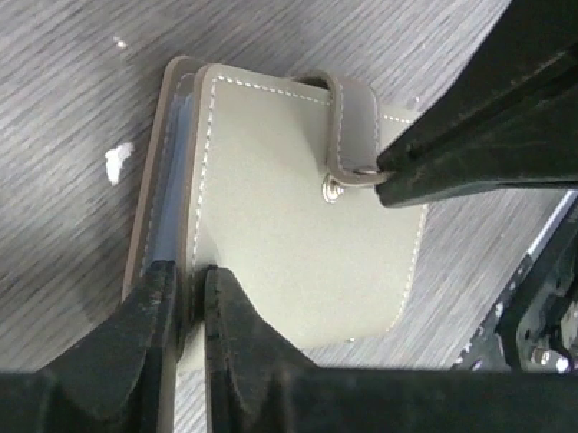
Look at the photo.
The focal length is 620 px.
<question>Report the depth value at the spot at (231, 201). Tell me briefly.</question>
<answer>Roughly 5.7 inches.</answer>
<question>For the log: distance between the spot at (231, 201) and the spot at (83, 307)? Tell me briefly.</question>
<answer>Somewhere around 1.7 inches.</answer>
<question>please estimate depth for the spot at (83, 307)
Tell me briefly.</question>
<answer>I'd say 5.6 inches.</answer>
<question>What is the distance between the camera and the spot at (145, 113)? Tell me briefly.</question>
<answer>Approximately 5.8 inches.</answer>
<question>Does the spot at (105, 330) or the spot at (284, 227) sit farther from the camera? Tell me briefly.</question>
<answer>The farther one is the spot at (284, 227).</answer>
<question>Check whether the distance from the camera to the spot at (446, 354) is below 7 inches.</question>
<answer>No</answer>
